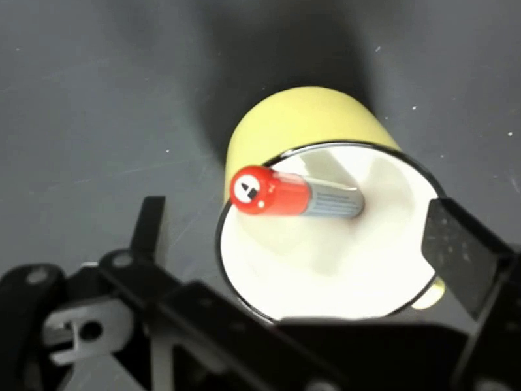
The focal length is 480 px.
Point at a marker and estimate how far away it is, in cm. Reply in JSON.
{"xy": [268, 192], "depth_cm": 16.1}
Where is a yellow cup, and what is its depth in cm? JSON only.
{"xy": [303, 117], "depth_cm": 21.0}
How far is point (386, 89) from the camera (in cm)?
25.5
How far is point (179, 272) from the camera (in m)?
0.317
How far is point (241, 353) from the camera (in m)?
0.078
